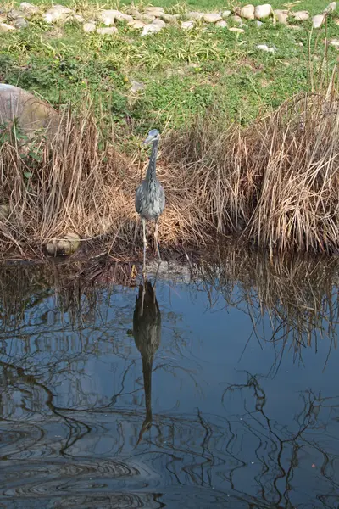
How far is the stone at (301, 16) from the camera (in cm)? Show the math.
Edge pixels: (292, 17), (309, 14)
Actual size ≈ 33.8 cm
Apparent size = sqrt((309 - 292)^2 + (17 - 14)^2) = 17 px
Focal length ≈ 680 px
Depth = focal length * actual size / apparent size = 680 * 33.8 / 17 = 1352.0 cm
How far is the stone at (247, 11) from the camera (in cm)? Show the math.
Edge pixels: (248, 4), (248, 19)
Actual size ≈ 30.9 cm
Apparent size = 19 - 4 = 15 px
Depth = focal length * actual size / apparent size = 680 * 30.9 / 15 = 1400.8 cm
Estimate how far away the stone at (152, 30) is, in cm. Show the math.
Edge pixels: (141, 33), (161, 28)
Actual size ≈ 39.5 cm
Apparent size = sqrt((161 - 141)^2 + (33 - 28)^2) = 21 px
Depth = focal length * actual size / apparent size = 680 * 39.5 / 21 = 1279.0 cm
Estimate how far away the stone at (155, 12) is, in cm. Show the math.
Edge pixels: (144, 12), (164, 12)
Actual size ≈ 40.0 cm
Apparent size = 164 - 144 = 20 px
Depth = focal length * actual size / apparent size = 680 * 40.0 / 20 = 1360.0 cm
